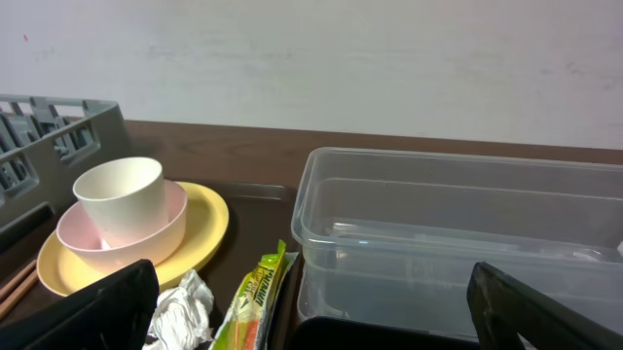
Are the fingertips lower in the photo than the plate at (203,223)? Yes.
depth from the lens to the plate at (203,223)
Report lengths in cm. I'd estimate 36.5 centimetres.
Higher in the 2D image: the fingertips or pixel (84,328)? The fingertips are higher in the 2D image.
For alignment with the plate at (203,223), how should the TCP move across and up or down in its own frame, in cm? Shift 12.3 centimetres to the left and 13.3 centimetres down.
